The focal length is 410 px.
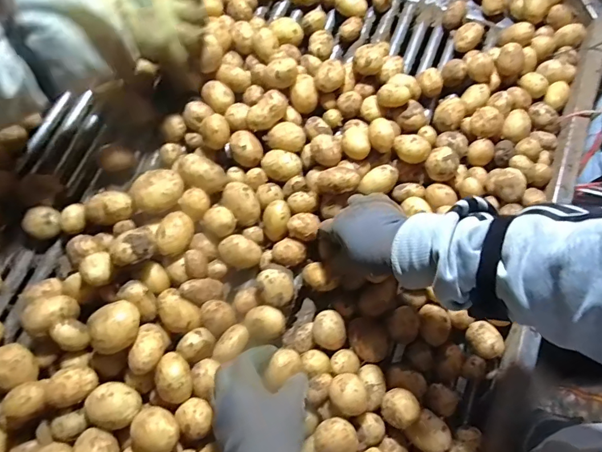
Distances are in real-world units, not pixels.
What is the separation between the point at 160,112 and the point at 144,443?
0.488m

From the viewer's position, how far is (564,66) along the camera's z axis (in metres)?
0.623

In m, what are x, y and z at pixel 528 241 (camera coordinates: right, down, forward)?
(0.188, 0.013, 0.313)

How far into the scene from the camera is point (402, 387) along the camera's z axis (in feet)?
1.555

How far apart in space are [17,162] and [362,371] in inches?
23.69

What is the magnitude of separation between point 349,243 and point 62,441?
1.295ft

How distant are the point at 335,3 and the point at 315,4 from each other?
4.3cm

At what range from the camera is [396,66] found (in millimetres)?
659

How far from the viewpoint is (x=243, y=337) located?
531mm

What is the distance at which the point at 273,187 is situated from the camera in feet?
1.976

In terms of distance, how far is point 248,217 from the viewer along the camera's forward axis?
0.584m

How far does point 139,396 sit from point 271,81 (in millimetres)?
461

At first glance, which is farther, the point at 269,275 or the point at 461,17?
the point at 461,17

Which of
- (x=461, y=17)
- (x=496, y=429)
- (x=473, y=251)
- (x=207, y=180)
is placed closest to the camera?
(x=473, y=251)

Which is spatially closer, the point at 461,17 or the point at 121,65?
the point at 121,65

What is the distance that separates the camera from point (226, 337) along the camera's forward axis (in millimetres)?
530

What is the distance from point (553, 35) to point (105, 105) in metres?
0.737

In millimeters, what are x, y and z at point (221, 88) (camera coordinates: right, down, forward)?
(-116, -206, 654)

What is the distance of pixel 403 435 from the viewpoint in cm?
46.6

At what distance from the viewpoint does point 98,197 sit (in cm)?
58.9

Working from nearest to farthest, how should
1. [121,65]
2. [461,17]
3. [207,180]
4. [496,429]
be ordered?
1. [496,429]
2. [121,65]
3. [207,180]
4. [461,17]

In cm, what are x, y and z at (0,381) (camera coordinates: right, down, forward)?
(-34.7, 18.5, 51.2)
